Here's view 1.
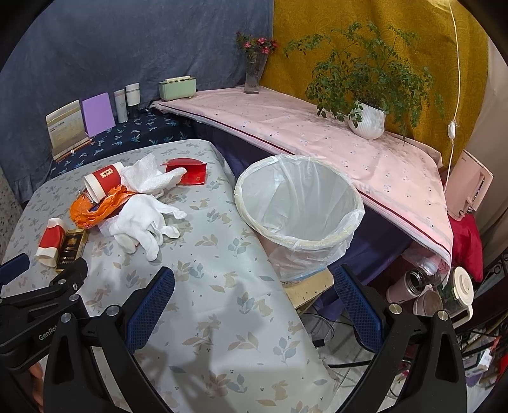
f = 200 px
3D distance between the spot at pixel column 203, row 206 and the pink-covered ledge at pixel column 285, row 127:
42.4 cm
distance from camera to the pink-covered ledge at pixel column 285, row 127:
60.4 cm
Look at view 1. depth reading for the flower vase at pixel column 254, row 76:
101.4 cm
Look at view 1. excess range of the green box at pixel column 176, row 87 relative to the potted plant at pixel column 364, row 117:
20.6 cm
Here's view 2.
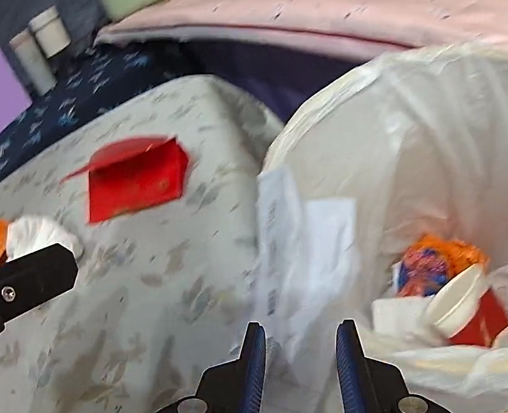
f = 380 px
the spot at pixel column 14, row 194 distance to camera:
42.2 cm
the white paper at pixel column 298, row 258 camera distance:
16.0 cm
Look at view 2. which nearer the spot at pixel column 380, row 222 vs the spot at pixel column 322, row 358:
the spot at pixel column 322, row 358
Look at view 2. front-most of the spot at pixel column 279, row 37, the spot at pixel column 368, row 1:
the spot at pixel column 368, row 1
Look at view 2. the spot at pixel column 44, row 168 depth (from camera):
43.1 cm
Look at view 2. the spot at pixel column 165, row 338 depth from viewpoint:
19.4 cm
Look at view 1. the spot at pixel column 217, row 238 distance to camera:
29.3 cm
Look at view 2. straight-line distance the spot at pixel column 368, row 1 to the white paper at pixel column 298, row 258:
32.1 cm
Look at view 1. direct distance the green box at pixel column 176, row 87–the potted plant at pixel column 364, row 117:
89.3 cm
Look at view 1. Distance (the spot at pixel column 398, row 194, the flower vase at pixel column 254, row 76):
108.4 cm
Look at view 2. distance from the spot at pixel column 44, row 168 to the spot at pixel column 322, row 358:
42.4 cm
